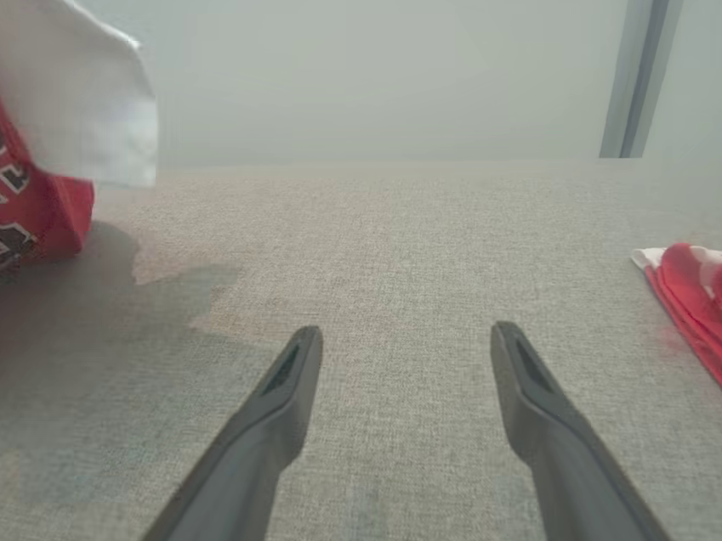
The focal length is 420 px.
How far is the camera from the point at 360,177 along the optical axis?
0.343 metres

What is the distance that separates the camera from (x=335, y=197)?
0.317m

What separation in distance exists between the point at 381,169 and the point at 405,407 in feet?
0.778

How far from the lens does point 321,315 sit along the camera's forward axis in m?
0.208

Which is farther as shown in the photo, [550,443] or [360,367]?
[360,367]

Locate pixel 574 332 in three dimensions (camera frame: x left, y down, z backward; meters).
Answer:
(-0.091, 0.027, -0.172)

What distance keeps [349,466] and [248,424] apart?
0.081m

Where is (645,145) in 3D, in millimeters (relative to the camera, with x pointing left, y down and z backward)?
(-409, -181, -563)

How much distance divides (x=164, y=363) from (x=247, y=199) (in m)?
0.167

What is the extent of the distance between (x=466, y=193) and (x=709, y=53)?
46.9 cm

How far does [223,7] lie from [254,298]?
1.860 ft

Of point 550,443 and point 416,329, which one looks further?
point 416,329

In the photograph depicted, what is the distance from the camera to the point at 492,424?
146 mm

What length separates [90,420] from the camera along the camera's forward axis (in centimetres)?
18.2

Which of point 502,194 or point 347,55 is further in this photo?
point 347,55

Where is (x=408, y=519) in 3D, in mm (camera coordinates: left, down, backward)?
(-15, 77, -129)

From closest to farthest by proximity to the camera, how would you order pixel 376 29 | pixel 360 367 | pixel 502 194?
pixel 360 367 → pixel 502 194 → pixel 376 29

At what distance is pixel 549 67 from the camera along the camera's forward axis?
1.786 ft

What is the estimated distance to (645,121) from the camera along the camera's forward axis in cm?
54.4

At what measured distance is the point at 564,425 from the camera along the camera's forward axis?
0.070 meters

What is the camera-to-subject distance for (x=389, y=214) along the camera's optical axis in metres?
0.280

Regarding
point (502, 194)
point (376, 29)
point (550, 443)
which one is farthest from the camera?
point (376, 29)

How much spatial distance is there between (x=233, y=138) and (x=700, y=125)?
28.33 inches
